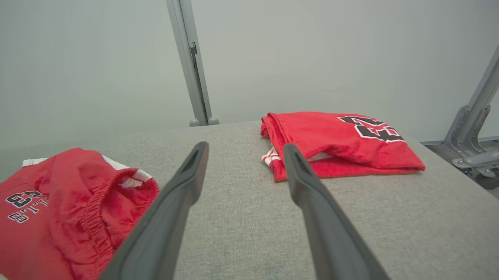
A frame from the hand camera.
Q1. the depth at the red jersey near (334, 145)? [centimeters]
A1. ~24.0 centimetres

